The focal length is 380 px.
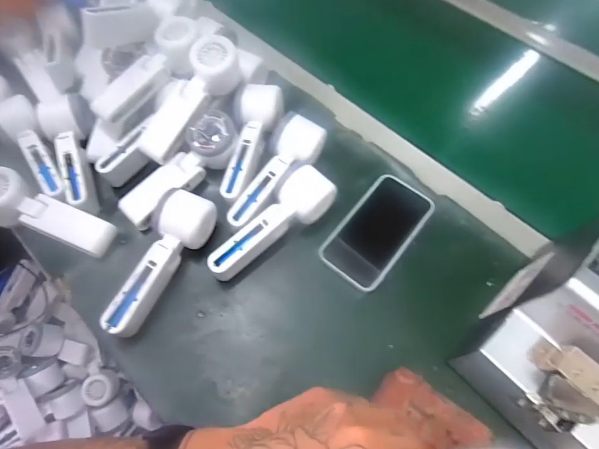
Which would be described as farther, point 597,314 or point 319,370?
point 319,370

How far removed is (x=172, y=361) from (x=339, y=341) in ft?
0.560

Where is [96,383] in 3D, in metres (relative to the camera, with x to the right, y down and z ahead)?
(-0.358, 0.280, 0.649)

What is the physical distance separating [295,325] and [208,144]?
230mm

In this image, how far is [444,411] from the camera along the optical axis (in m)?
0.341

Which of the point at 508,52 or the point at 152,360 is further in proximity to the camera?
the point at 508,52

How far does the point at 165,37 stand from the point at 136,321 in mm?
333

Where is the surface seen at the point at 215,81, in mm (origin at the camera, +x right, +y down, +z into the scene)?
(-100, -169, 445)

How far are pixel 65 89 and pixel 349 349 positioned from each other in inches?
19.02

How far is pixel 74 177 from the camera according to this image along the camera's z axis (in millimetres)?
417

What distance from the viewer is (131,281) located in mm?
371

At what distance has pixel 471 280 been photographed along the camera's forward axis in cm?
44.4

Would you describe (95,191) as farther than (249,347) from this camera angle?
Yes

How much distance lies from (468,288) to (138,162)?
416mm

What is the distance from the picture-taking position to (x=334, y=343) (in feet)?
1.285

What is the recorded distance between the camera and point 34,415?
599mm

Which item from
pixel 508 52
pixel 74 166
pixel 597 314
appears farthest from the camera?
pixel 508 52

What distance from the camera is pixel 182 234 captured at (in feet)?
1.301

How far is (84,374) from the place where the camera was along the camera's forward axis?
661 millimetres

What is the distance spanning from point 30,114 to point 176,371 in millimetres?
367

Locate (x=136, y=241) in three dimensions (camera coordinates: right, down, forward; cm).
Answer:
(-18.9, 2.0, 43.0)

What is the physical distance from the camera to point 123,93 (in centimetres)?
44.6

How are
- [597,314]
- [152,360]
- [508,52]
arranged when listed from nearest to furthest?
[597,314] < [152,360] < [508,52]
